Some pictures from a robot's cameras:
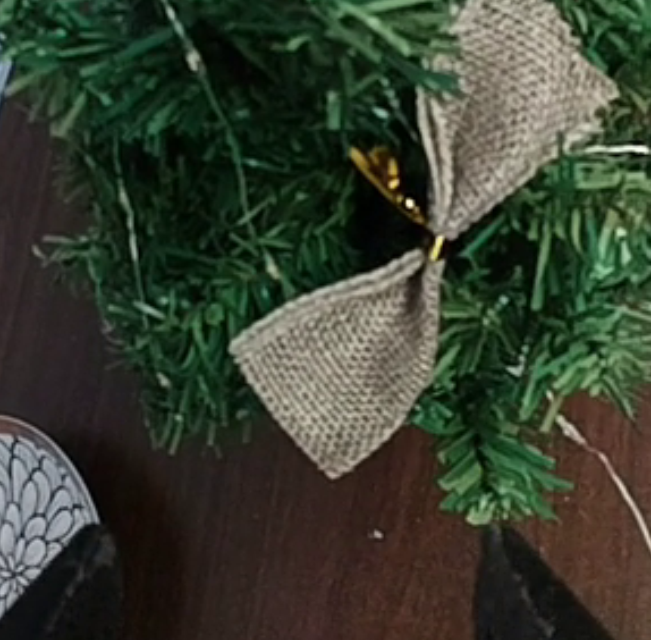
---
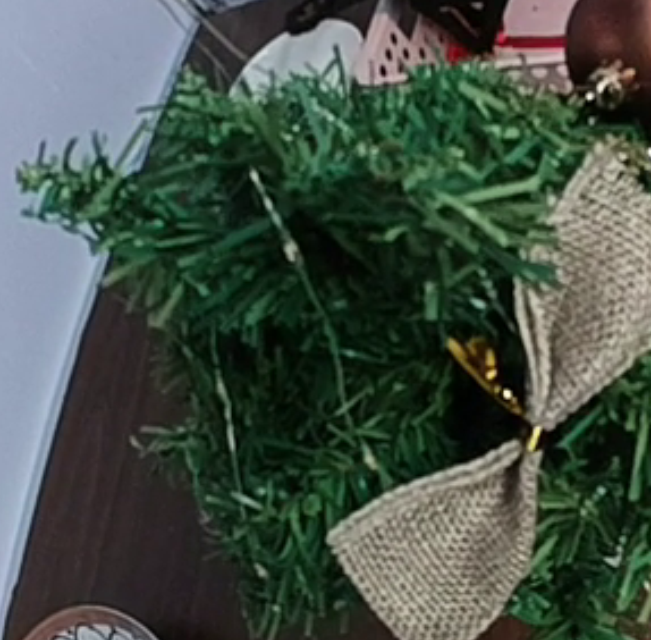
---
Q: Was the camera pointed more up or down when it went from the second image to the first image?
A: Down.
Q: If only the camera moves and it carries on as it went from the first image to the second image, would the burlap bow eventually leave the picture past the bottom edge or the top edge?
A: The bottom edge.
